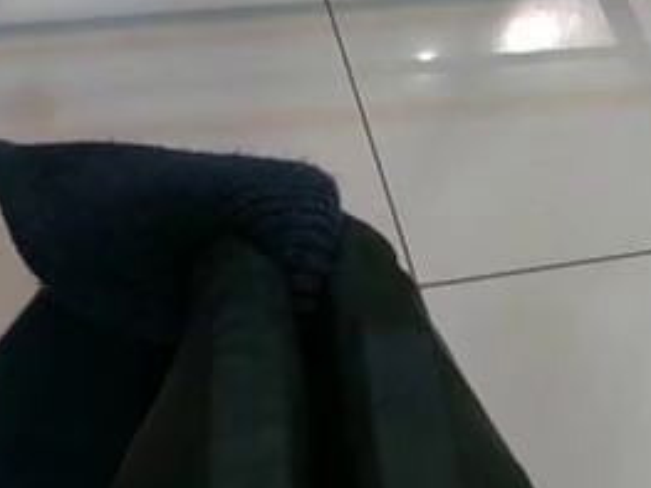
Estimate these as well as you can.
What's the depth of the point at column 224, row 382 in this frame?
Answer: 0.073 metres
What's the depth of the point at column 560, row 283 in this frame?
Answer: 0.845 metres
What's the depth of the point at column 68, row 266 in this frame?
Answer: 0.109 metres
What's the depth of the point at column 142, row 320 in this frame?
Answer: 0.107 metres
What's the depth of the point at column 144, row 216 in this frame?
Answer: 0.099 metres
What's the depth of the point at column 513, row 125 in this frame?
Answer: 0.895 metres
